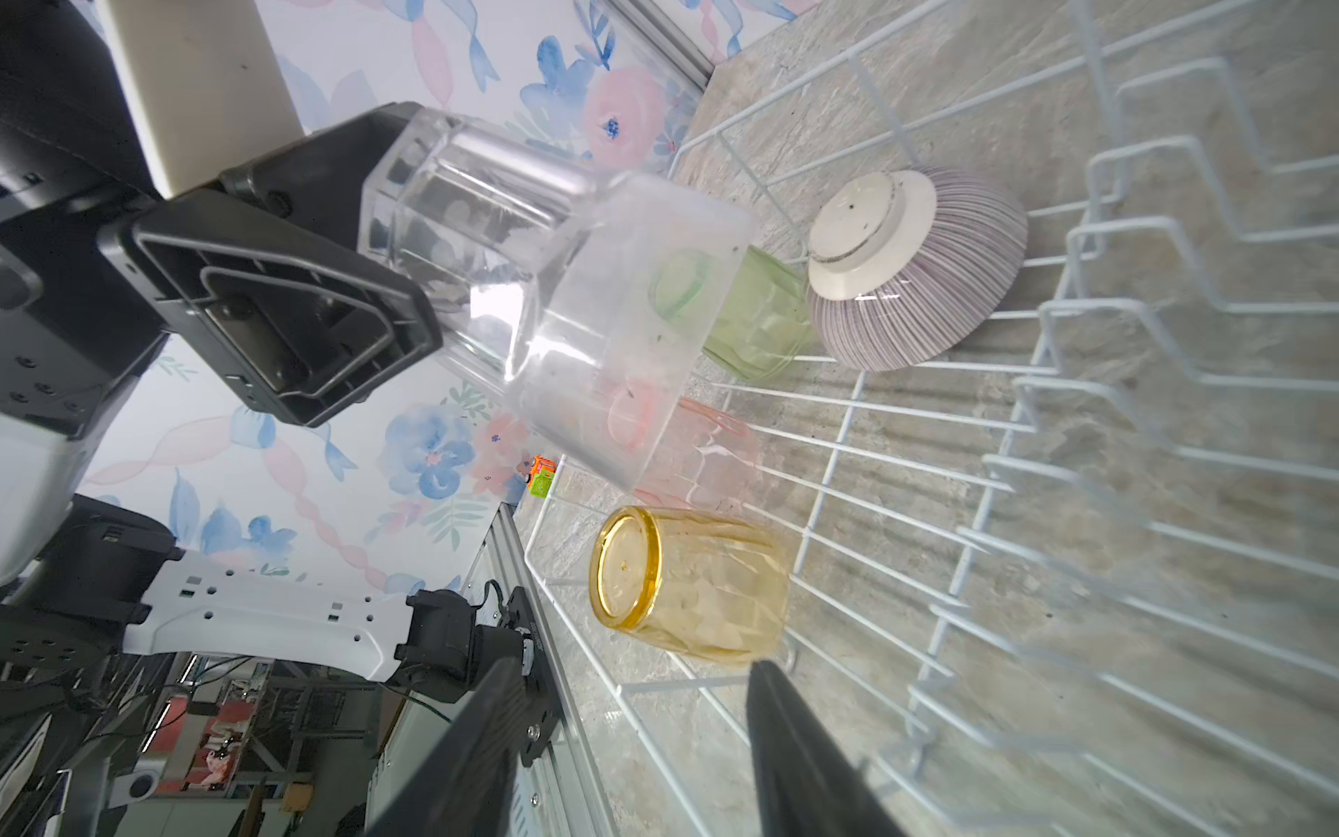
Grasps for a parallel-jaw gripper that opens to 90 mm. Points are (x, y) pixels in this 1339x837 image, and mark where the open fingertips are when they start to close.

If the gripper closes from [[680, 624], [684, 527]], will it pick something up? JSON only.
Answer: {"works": false, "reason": "too_narrow"}

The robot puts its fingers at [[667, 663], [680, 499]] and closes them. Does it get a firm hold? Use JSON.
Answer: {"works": true}

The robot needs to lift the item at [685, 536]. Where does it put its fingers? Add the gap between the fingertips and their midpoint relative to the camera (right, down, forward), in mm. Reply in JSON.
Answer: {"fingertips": [[654, 667], [689, 493]], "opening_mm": 90, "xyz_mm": [22, 84, 265]}

